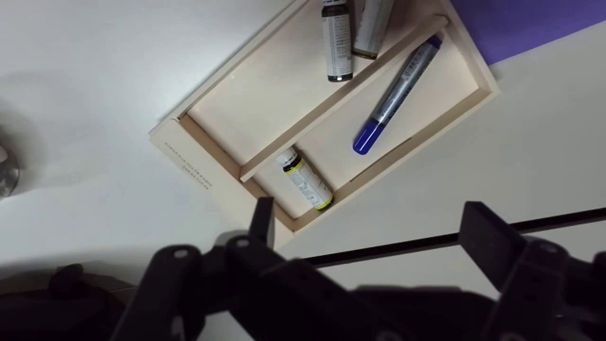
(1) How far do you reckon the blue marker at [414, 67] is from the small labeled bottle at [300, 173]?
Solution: 14.8 cm
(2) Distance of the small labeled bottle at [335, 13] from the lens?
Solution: 29.3 cm
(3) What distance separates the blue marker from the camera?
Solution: 31.7 cm
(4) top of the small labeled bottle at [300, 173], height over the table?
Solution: 2.6 cm
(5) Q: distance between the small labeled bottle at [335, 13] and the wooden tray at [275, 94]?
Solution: 9.3 cm
